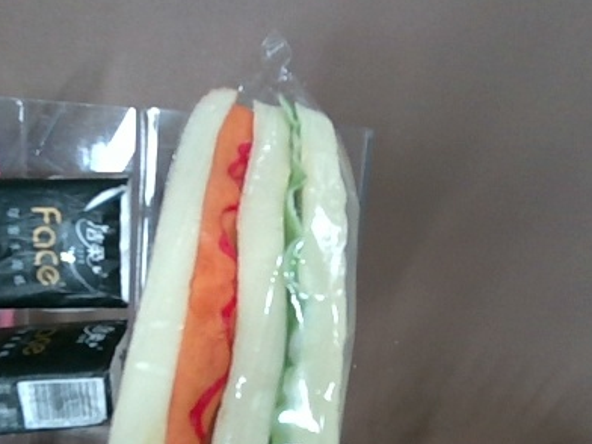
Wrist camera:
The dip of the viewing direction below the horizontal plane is 81°.
